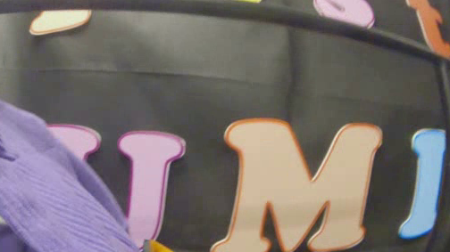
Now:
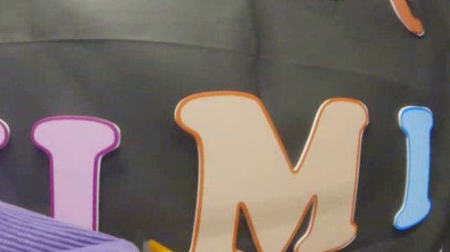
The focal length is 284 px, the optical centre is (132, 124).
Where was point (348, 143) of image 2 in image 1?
[361, 161]
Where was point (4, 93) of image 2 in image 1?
[95, 110]
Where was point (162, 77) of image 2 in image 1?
[218, 104]
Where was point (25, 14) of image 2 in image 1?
[109, 47]
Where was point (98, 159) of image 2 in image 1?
[168, 164]
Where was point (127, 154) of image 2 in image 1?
[189, 161]
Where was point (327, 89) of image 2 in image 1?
[347, 115]
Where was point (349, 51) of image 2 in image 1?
[372, 81]
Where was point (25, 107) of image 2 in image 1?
[113, 122]
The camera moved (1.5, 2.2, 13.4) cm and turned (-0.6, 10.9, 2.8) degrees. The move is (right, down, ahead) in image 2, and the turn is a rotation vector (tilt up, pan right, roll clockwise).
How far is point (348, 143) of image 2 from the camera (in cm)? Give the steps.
Match in image 1: (361, 161)
Lens distortion: too large to triangulate
Depth ≈ 34.8 cm
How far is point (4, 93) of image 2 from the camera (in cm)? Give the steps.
Match in image 1: (95, 110)
Lens distortion: too large to triangulate
Depth ≈ 38.5 cm
